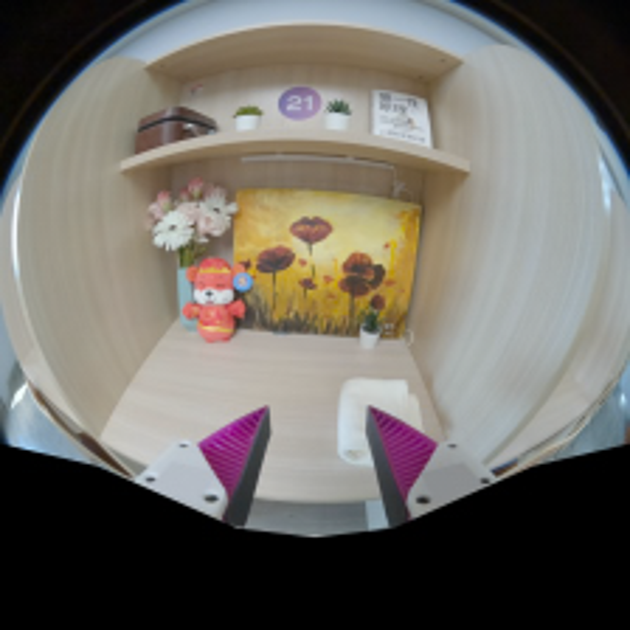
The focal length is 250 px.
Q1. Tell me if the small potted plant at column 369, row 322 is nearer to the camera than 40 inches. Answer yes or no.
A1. yes

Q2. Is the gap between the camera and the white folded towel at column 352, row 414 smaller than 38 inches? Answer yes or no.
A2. yes

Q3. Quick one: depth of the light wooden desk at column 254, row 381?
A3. 21.1 inches

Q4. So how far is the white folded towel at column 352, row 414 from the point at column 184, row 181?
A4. 29.5 inches

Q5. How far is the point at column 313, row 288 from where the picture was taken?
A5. 25.7 inches

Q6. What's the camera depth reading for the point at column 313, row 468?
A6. 14.3 inches

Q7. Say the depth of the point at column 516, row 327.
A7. 10.2 inches

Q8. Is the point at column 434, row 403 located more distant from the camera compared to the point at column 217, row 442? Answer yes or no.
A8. yes

